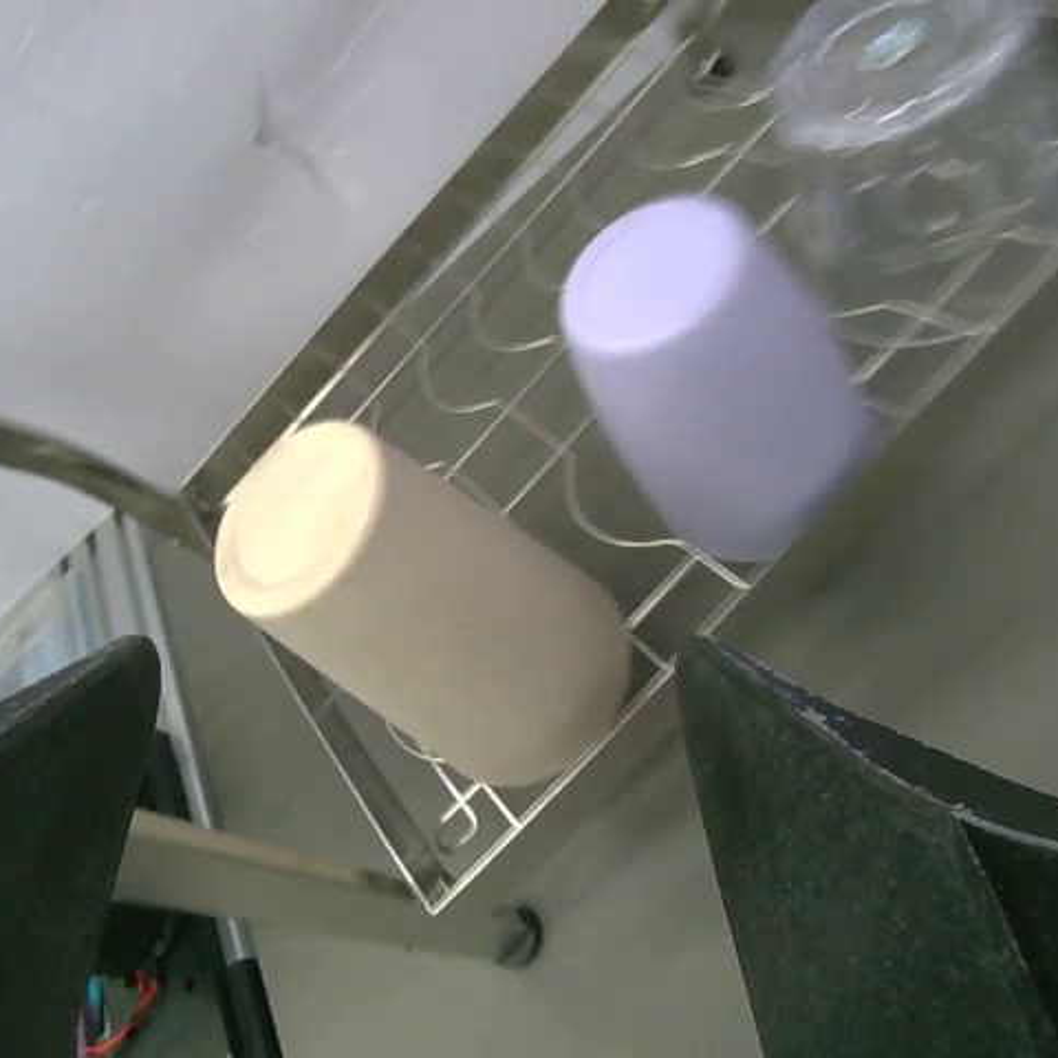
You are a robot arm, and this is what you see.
Suppose the image were accidentally flipped horizontally. Would the lavender tumbler at (715, 369) then show up to the right or left of the beige tumbler at (382, 574)? Answer: left
With x counting up from the image's left edge, would assigning the beige tumbler at (382, 574)'s x to the lavender tumbler at (715, 369) by mistake give an x that is too small or too large? Answer: too small
Going from the bottom of the image toward the top, which do you get to later: the lavender tumbler at (715, 369) or the beige tumbler at (382, 574)? Answer: the lavender tumbler
Counting pixel rows from the top of the image, which of the lavender tumbler at (715, 369) or the beige tumbler at (382, 574) has the higher row index? Answer: the beige tumbler
